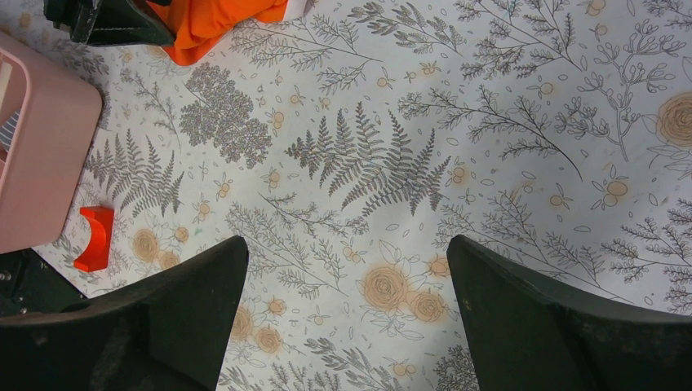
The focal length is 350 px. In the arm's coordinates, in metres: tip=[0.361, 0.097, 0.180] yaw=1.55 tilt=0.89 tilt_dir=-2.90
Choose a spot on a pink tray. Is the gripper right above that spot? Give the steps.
Pink tray: pixel (42, 147)
Going straight down, the gripper lands at: (410, 215)
Offset right in the image ≈ -0.393 m
Offset up in the image ≈ 0.072 m
Image right, in the arm's axes = (cos(yaw), sin(yaw)) = (cos(1.55), sin(1.55)) = (0.021, 1.000)
Image up, in the arm's axes = (-sin(yaw), cos(yaw)) = (-1.000, 0.021)
Move = offset right × image right + offset up × image up = -0.393 × (0.021, 1.000) + 0.072 × (-1.000, 0.021) = (-0.080, -0.391) m
Target = tip + move = (0.361, 0.097) + (-0.080, -0.391) = (0.281, -0.294) m
Length of the move = √((-0.080)² + (-0.391)²) = 0.399 m
Lined up (within 0.02 m)? 0.399 ≥ 0.02, so no
